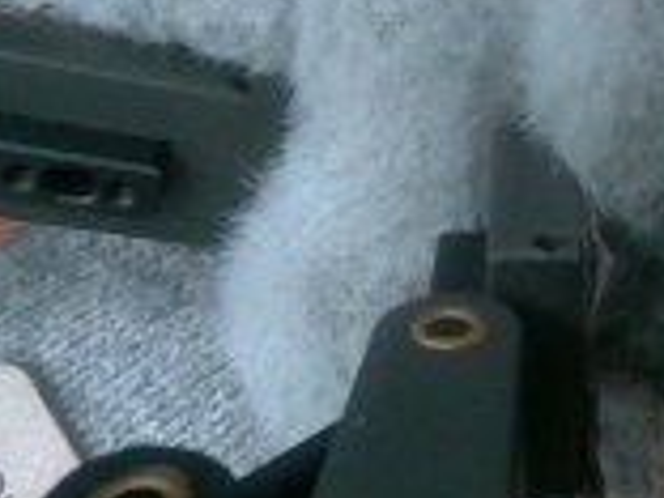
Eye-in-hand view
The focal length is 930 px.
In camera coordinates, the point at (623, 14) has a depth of 78 millimetres.
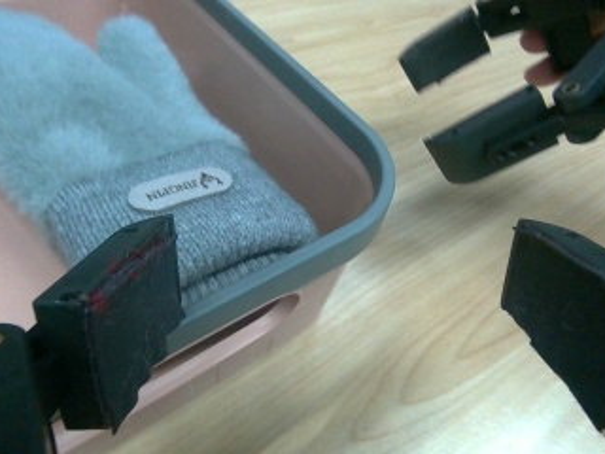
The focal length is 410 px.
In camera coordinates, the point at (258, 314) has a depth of 134 millimetres.
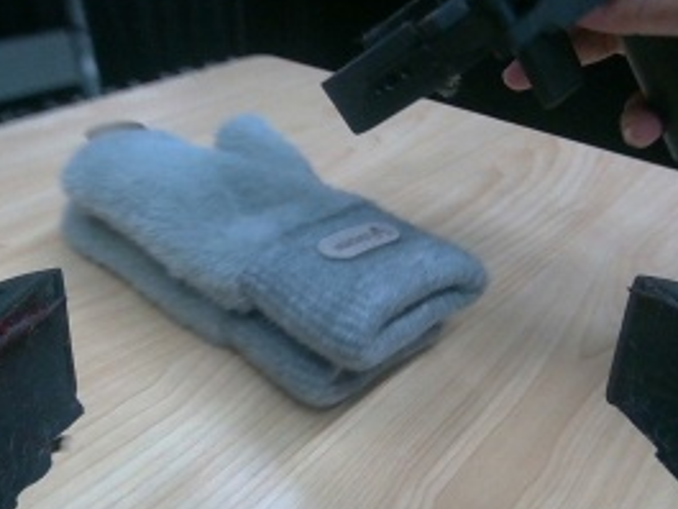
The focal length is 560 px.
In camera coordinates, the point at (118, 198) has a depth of 250 millimetres.
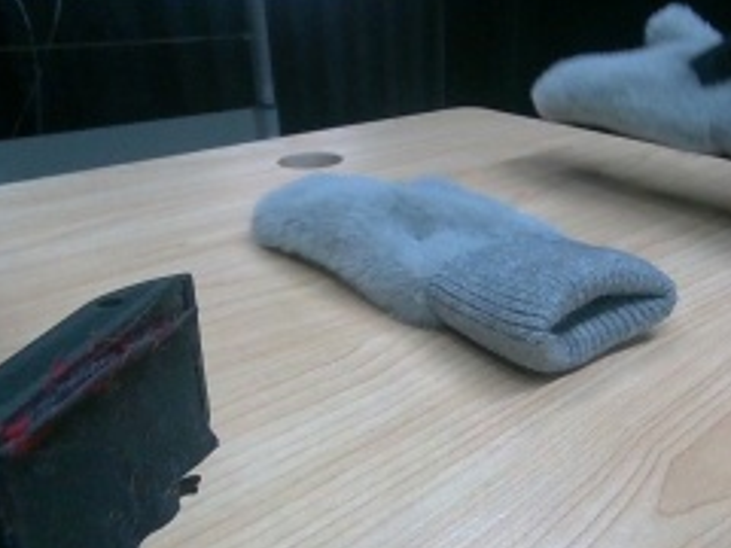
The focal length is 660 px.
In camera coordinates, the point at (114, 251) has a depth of 372 millimetres.
